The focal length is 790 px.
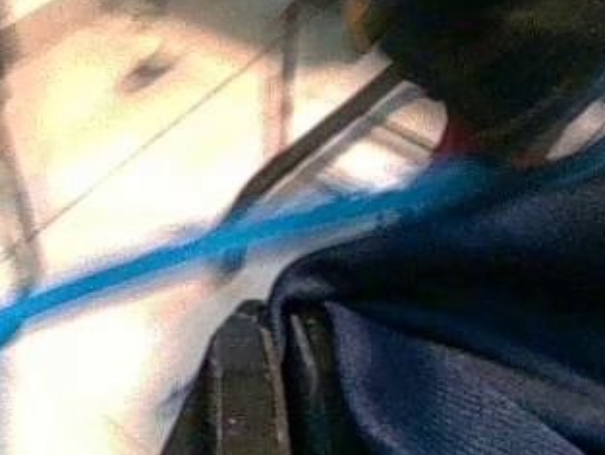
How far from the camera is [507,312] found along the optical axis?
0.099 m

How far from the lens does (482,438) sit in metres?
0.073

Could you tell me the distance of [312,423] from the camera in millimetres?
76

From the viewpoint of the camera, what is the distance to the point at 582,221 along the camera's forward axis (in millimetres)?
100

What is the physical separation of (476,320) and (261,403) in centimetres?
3.2

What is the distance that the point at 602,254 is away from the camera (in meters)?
0.100

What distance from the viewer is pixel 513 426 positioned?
7.5cm

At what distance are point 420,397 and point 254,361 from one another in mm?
18

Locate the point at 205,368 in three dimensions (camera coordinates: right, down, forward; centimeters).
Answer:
(-1.0, 1.5, 8.3)

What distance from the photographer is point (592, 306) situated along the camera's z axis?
0.326ft

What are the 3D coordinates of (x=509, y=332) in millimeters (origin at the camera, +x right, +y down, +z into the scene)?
(24, 13, 98)

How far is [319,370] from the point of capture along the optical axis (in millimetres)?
82

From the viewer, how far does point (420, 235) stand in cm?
10.1

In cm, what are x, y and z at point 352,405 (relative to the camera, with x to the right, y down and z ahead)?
(0.5, 1.7, 7.6)
